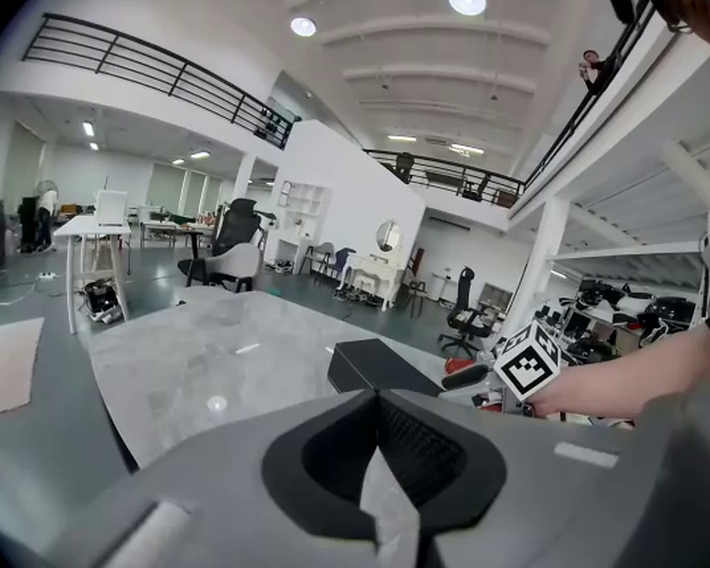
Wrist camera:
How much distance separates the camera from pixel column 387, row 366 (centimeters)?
39 centimeters
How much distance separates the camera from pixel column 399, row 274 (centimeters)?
346 centimeters
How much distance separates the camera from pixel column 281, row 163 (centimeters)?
470 centimeters
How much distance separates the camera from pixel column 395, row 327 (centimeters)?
283 centimeters
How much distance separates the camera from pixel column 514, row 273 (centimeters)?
433 centimeters
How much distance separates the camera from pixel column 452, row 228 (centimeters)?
495 centimeters
